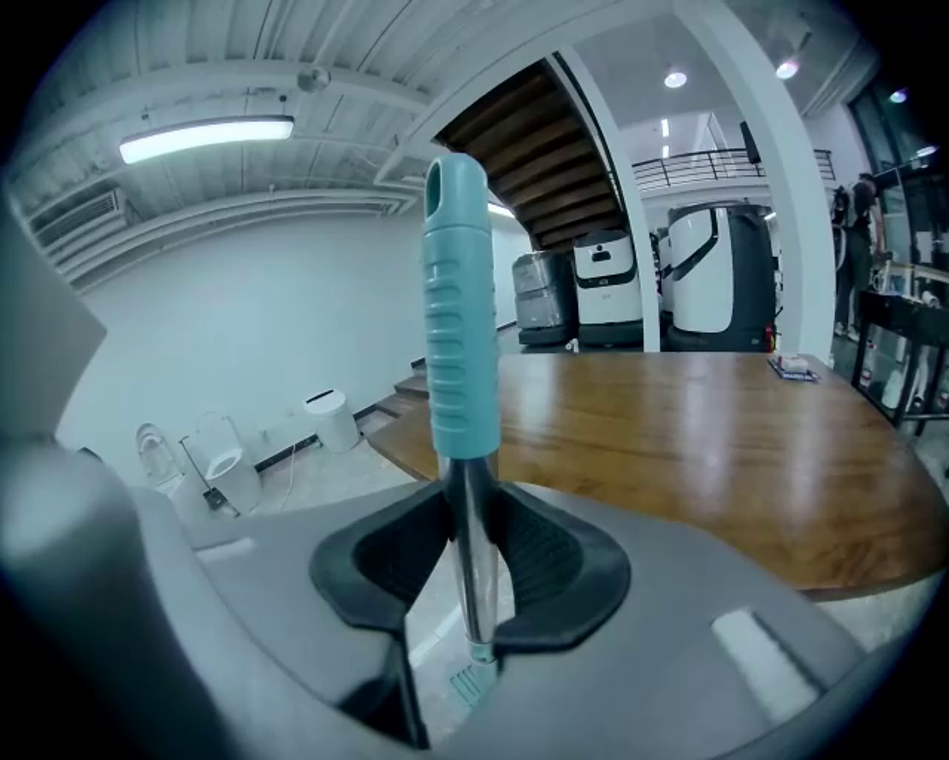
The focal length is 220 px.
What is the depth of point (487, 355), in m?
0.086
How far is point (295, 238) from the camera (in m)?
1.866
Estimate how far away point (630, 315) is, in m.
1.686
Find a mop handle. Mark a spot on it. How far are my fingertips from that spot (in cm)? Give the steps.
Where the fingertips would meet: pixel (460, 474), depth ≈ 10.7 cm
Mop handle: pixel (455, 244), depth ≈ 7.5 cm
Ahead = object depth - fingertip depth = 7.5 - 10.7 = -3.2 cm
Right of the fingertips ≈ 0.0 cm
Down from the fingertips ≈ -9.9 cm
Distance = sqrt(ahead^2 + right^2 + down^2) = sqrt((-3.2)^2 + 0.0^2 + (-9.9)^2) = 10.4 cm
